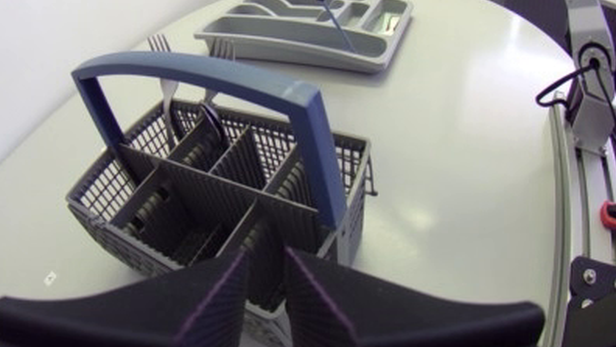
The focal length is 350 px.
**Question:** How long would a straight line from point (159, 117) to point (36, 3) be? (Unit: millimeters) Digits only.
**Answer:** 512

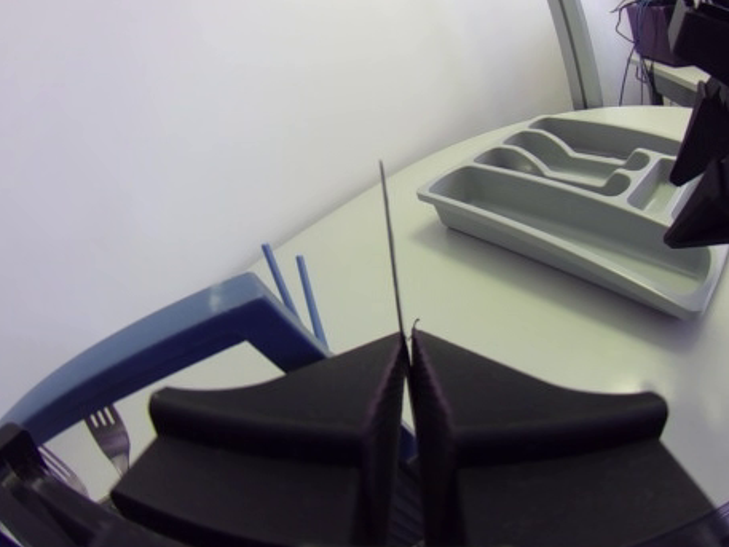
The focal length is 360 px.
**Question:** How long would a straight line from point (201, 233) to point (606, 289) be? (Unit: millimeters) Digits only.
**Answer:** 607

